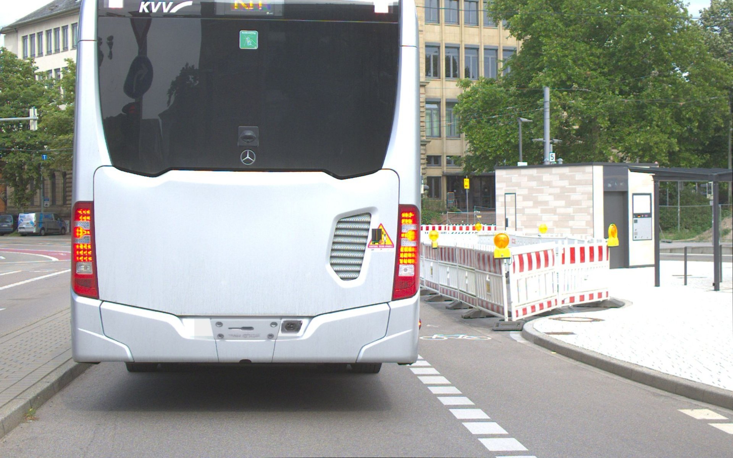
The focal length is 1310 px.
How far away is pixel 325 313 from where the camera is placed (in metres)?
9.16

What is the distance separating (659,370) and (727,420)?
252 cm

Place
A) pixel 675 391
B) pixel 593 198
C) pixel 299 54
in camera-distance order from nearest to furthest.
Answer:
pixel 299 54 < pixel 675 391 < pixel 593 198

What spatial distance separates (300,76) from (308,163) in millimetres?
602

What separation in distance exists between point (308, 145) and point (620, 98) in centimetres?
7239

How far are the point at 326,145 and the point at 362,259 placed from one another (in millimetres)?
839

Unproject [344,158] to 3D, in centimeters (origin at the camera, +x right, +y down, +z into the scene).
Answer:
(-14, -46, 919)

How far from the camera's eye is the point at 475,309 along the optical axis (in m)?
21.7

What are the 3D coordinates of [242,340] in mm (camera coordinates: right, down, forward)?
(-853, 806, 9161)

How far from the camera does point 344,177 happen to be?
9197 mm

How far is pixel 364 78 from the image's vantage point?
9229 millimetres

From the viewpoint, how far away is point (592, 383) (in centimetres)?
1203

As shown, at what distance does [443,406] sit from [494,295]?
9.01 metres

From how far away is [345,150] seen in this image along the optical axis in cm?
918

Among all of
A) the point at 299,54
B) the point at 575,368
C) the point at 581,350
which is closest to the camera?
the point at 299,54

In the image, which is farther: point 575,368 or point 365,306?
point 575,368

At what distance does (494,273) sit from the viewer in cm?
1918

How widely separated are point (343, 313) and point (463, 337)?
7.45 m

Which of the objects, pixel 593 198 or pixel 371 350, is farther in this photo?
pixel 593 198

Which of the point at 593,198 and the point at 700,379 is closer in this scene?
the point at 700,379

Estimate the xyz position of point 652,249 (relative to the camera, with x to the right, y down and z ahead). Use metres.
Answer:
(7.96, 0.69, 36.13)

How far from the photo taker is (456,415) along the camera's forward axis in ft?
32.7

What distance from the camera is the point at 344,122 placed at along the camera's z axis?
915 cm
